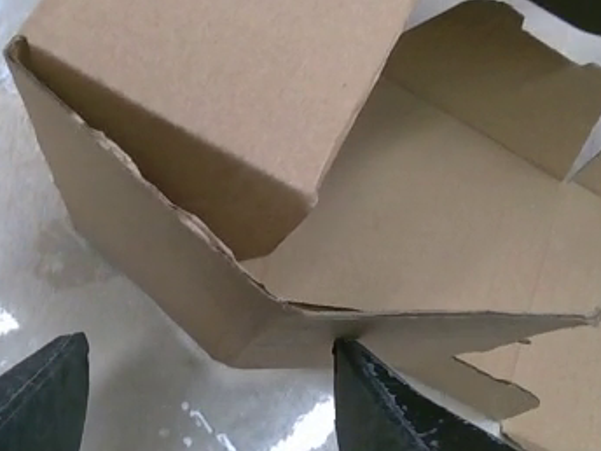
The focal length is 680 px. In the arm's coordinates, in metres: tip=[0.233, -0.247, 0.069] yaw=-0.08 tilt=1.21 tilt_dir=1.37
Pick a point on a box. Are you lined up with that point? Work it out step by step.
Box: pixel (311, 175)
Spot straight below the gripper: (156, 392)
Offset right in the image ≈ 0.005 m
Offset up in the image ≈ 0.021 m
Image right, in the arm's axes = (cos(yaw), sin(yaw)) = (cos(-0.08), sin(-0.08)) = (0.997, -0.080)
Image up, in the arm's axes = (-sin(yaw), cos(yaw)) = (0.080, 0.997)
Move = offset right × image right + offset up × image up = 0.005 × (0.997, -0.080) + 0.021 × (0.080, 0.997) = (0.007, 0.021) m
Target = tip + move = (0.233, -0.247) + (0.007, 0.021) = (0.240, -0.226) m
Length of the move = √(0.007² + 0.021²) = 0.022 m
Lined up (within 0.02 m)? 0.022 ≥ 0.02, so no
